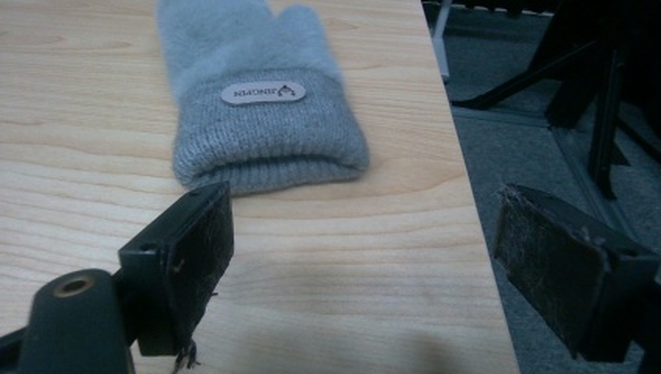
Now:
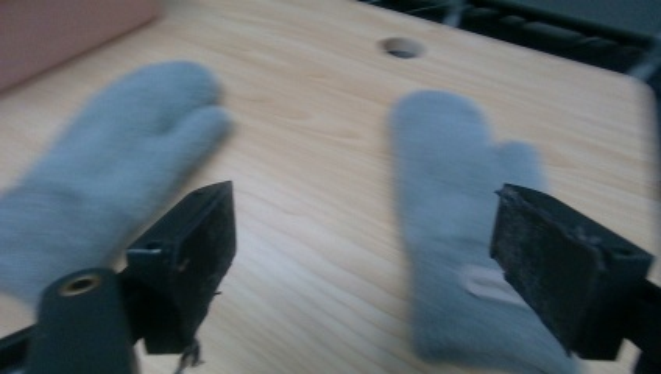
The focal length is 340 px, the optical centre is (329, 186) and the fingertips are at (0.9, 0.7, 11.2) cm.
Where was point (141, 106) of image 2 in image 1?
out of view
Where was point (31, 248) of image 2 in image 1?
out of view
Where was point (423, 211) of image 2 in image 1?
[190, 70]
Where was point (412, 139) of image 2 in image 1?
[172, 11]
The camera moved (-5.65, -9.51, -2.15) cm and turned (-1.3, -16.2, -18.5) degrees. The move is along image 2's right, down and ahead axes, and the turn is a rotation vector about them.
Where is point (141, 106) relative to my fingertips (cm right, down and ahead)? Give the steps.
Match in image 1: out of view, so can't triangulate
Depth by eye ≈ 24.8 cm
Right of the camera ≈ -13.9 cm
Down from the camera ≈ -5.9 cm
Offset = (right, down, depth) - fingertips = (-13.9, -5.9, 24.8) - (0.9, 0.7, 11.2) = (-14.8, -6.6, 13.6) cm
Between the fingers? no
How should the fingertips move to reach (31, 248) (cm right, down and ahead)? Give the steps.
Match in image 1: out of view, so can't triangulate
Depth by eye ≈ 17.6 cm
Right of the camera ≈ -15.6 cm
Down from the camera ≈ 3.2 cm
Offset = (right, down, depth) - fingertips = (-15.6, 3.2, 17.6) - (0.9, 0.7, 11.2) = (-16.5, 2.5, 6.4) cm
Between the fingers? no
